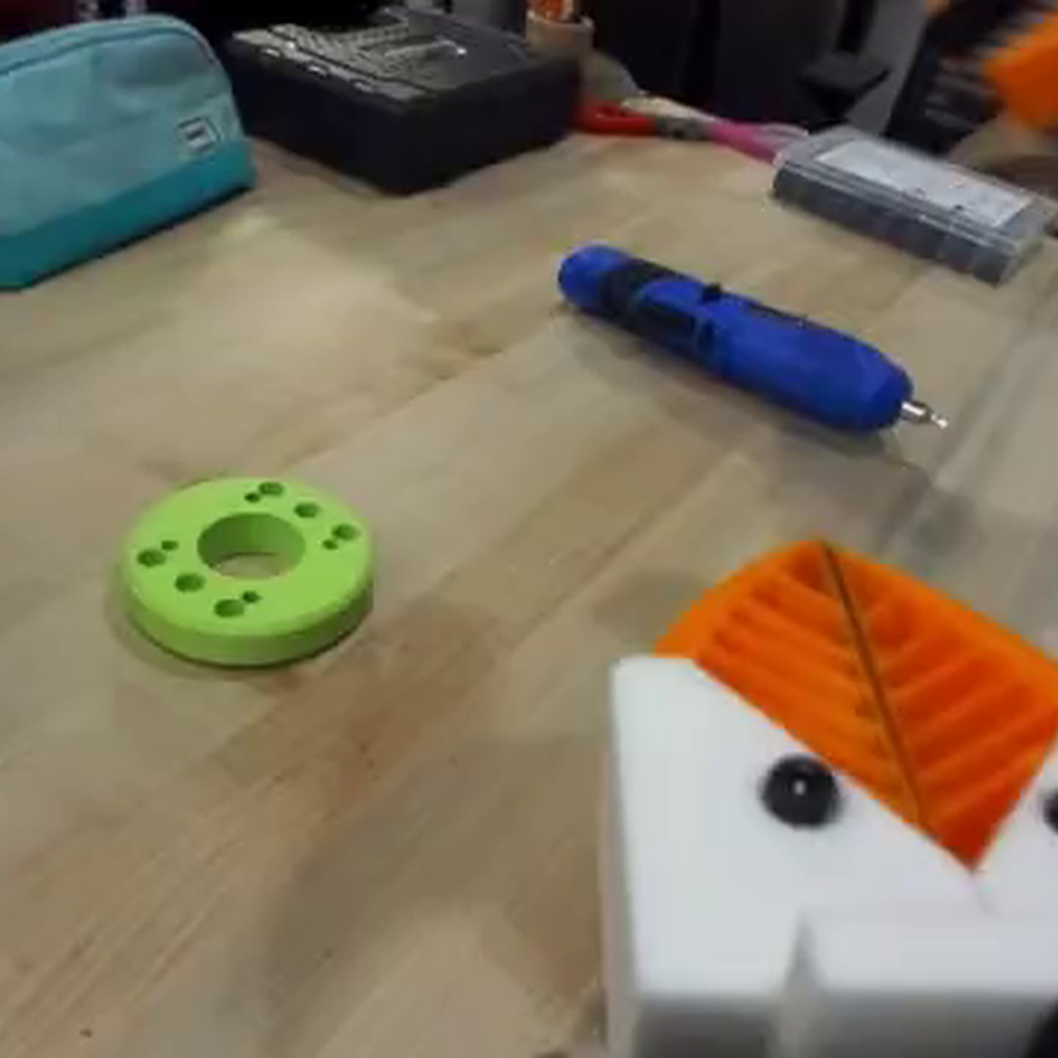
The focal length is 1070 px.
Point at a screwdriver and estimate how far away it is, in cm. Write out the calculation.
Pixel: (803, 365)
Edges: (564, 258), (942, 427)
Apparent size = √((942 - 564)² + (427 - 258)²) = 414 px
Physical size ≈ 23.0 cm
Depth = focal length × physical size / apparent size = 1070 × 23.0 / 414 = 59.4 cm
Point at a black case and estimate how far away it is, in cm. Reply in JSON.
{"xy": [407, 98], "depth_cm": 68.7}
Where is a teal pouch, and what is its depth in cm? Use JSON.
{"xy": [54, 145], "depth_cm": 54.7}
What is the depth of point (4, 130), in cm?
52.5
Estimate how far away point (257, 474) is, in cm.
45.7
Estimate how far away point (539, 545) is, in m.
0.451
